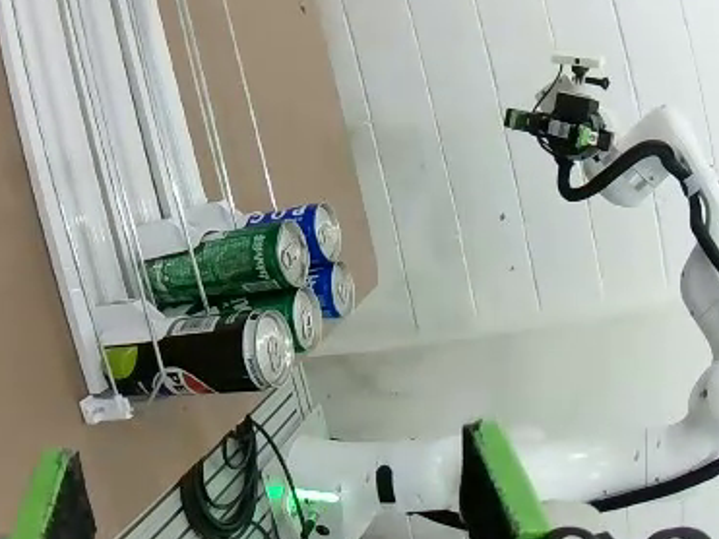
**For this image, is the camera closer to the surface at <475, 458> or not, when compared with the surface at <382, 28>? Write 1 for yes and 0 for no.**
1

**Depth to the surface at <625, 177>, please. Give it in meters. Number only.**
1.00

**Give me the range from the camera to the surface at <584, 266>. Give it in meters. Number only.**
1.99

